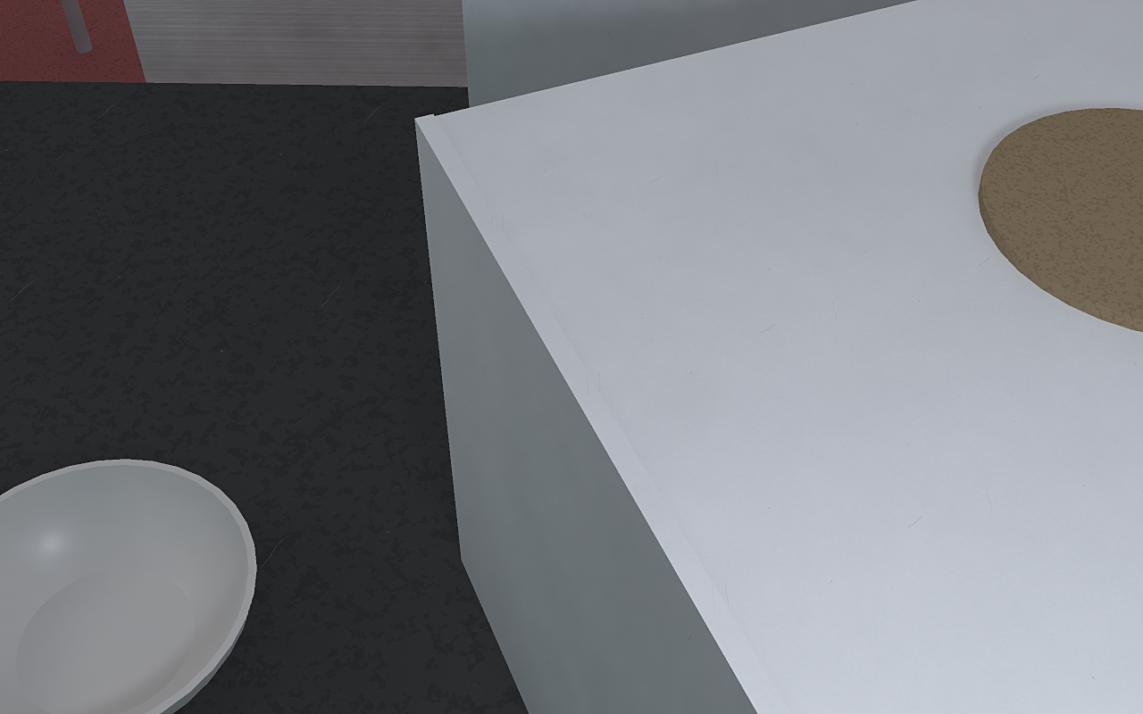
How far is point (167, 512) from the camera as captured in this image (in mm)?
508

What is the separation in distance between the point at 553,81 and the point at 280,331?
0.177 meters

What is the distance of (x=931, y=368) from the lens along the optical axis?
29.4 centimetres

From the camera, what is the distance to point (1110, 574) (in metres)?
0.255

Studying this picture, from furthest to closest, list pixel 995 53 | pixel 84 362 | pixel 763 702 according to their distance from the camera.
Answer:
pixel 84 362, pixel 995 53, pixel 763 702

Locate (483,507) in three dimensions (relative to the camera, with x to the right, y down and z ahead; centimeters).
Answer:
(-3.0, 5.1, 43.5)

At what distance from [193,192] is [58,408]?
0.158 m

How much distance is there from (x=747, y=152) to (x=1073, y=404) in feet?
0.373

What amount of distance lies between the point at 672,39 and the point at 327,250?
0.223m

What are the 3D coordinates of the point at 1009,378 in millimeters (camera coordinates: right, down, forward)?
(100, 5, 292)

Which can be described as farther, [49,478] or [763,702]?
[49,478]

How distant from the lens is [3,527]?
493 millimetres

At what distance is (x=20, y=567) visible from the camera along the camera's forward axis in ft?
1.630

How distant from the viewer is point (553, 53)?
54.5cm

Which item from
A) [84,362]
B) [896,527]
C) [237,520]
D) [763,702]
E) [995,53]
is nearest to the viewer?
[763,702]

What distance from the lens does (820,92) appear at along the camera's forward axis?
372 mm

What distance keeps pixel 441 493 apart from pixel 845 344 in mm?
275

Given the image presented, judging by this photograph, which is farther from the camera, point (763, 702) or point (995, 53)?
point (995, 53)

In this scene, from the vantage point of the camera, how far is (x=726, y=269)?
0.318 metres

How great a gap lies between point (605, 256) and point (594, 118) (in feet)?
0.195

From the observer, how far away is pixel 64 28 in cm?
239.7

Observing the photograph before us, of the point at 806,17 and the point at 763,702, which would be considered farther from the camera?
the point at 806,17

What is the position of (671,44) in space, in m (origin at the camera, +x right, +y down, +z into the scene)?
(0.041, -0.128, 0.522)
